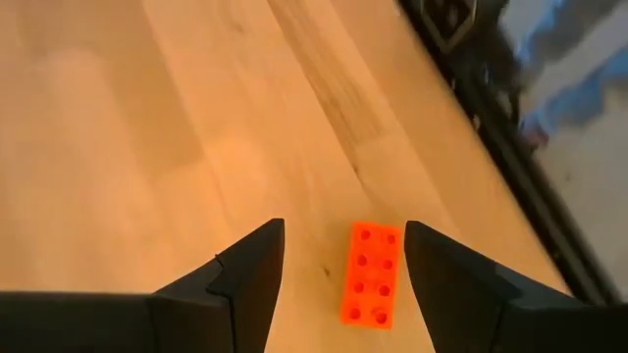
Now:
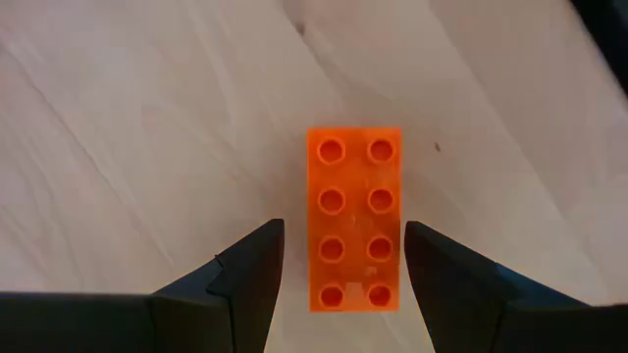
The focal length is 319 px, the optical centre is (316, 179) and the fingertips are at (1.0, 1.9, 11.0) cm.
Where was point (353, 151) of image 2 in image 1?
[376, 237]
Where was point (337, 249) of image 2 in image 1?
[361, 288]
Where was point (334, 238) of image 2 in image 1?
[360, 281]
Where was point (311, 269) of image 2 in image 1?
[346, 297]
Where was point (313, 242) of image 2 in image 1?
[349, 282]
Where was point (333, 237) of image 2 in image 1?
[359, 281]
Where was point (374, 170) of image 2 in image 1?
[385, 248]
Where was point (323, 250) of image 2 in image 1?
[353, 287]
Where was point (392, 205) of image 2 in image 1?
[392, 268]
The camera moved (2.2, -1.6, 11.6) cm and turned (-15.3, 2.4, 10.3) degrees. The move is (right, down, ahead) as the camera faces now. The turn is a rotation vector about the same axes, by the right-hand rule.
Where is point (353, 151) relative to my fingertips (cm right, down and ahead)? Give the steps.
Match in image 1: (376, 237)
Lens distortion: small, but there's too little parallax to triangulate reliably
Estimated depth ≈ 10.1 cm
Right of the camera = (x - centre x) × depth / focal length = (353 - 316) × 10.1 / 319 = 1.2 cm
Down from the camera = (y - centre y) × depth / focal length = (151 - 179) × 10.1 / 319 = -0.9 cm
Offset = (right, down, depth) - fingertips = (1.2, -0.9, 10.1) - (1.0, 1.9, 11.0) = (0.2, -2.8, -0.9) cm
Between the fingers? no
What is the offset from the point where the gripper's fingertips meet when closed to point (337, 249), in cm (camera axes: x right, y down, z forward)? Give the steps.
Match in image 1: (361, 288)
Lens distortion: small
With the camera's turn undone = (361, 288) rotated by (15.3, -2.4, -10.3) degrees = (356, 191)
Shift in y = 191 - 249 = -58 px
Pixels from centre = 191 - 179 = 12 px
Depth = (focal length × move down - pixels from centre × move ahead) / shift = (319 × (-1.6) - 12 × 11.6) / (-58) = (-510.4 - 139.2) / (-58) = -649.6 / (-58) = 11.2 cm
Right of the camera = (x - centre x) × depth / focal length = (337 - 316) × 11.2 / 319 = 0.7 cm
Down from the camera = (y - centre y) × depth / focal length = (249 - 179) × 11.2 / 319 = 2.5 cm
Offset = (right, down, depth) - fingertips = (0.7, 2.5, 11.2) - (1.0, 1.9, 11.0) = (-0.3, 0.6, 0.2) cm
Between the fingers? yes
